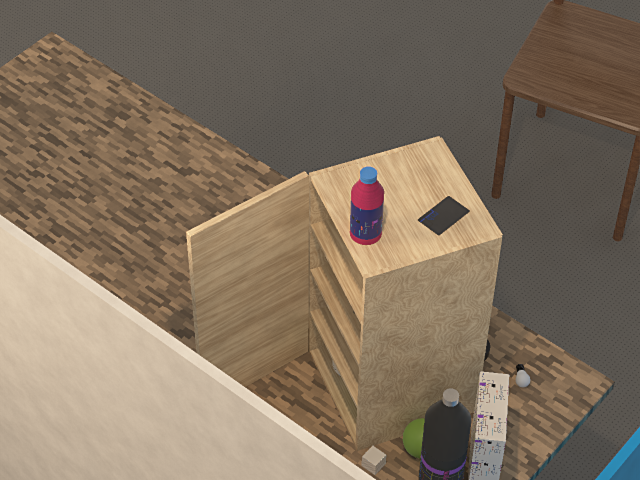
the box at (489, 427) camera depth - 2.96 m
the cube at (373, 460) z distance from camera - 3.12 m
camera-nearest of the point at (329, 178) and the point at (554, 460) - the point at (329, 178)
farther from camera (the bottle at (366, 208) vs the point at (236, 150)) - the point at (236, 150)
